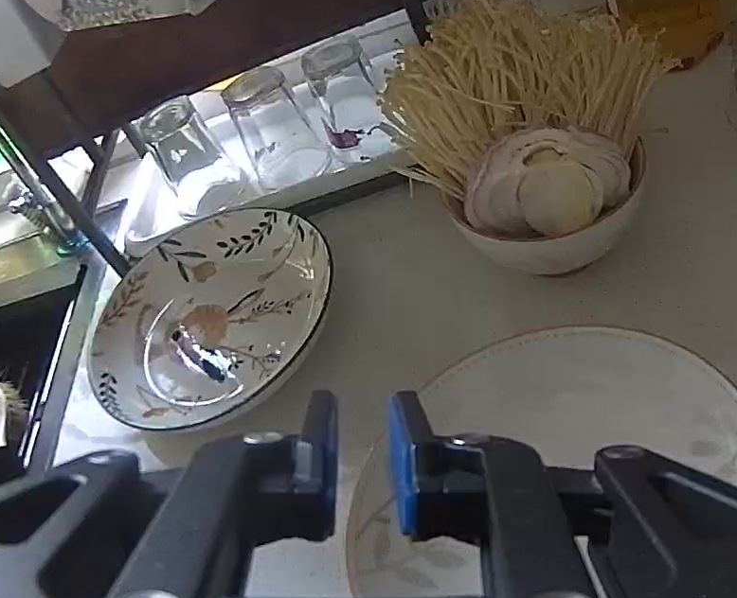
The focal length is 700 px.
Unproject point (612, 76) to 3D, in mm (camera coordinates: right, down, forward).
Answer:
(135, -120, 354)

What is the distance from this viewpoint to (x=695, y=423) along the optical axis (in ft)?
0.934

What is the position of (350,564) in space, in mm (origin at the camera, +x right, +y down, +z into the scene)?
(-7, 118, 294)

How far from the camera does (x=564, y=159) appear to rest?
32.5 centimetres

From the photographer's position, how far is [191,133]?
536 mm

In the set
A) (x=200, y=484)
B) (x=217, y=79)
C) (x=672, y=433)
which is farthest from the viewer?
(x=217, y=79)

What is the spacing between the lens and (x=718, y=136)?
425 millimetres

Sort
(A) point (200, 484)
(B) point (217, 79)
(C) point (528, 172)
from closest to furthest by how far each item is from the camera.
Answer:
(A) point (200, 484) → (C) point (528, 172) → (B) point (217, 79)

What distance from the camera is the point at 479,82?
1.218 ft

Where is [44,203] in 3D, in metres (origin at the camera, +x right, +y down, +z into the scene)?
(-0.291, -0.081, 0.579)

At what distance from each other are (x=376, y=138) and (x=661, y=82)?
22.2cm

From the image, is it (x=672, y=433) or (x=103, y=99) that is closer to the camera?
(x=672, y=433)

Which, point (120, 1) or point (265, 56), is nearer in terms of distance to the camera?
point (120, 1)

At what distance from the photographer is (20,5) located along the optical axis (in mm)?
375

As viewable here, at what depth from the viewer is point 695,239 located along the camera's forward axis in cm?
38.2

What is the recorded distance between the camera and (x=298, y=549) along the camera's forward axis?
0.345 meters

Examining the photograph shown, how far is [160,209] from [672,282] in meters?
0.411

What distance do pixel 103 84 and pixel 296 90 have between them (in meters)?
0.152

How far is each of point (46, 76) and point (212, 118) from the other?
137mm

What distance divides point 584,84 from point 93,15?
30.2 centimetres

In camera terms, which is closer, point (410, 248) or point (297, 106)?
point (410, 248)

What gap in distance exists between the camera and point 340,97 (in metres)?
0.507
